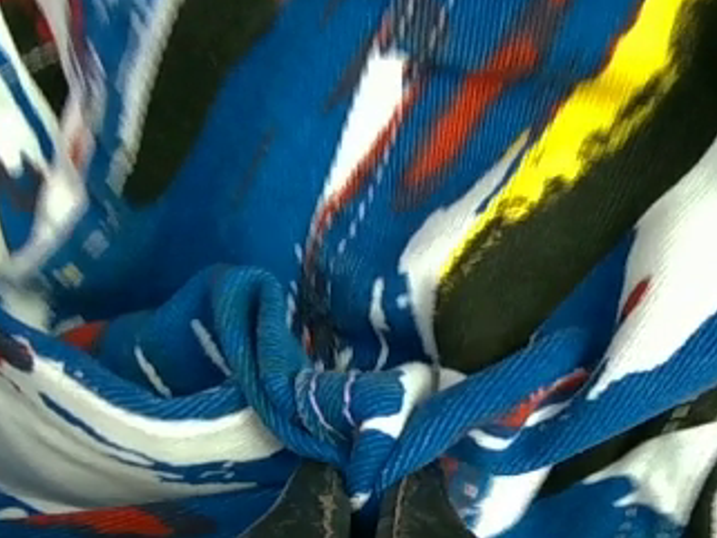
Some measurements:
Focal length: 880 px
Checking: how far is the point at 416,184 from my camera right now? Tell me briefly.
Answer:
Somewhere near 142 millimeters.
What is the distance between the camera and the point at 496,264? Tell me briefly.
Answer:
Looks like 137 millimeters.
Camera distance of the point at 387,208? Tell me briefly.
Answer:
About 143 millimeters from the camera.
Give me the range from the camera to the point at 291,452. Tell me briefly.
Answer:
It's 129 millimeters away.
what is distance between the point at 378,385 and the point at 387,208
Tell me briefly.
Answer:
They're about 32 millimeters apart.
